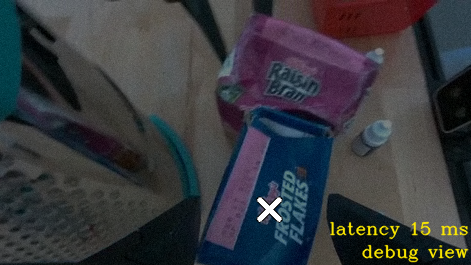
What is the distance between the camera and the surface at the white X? 10.9 cm.
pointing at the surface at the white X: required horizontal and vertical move 0.3 cm right, then 0.2 cm down.
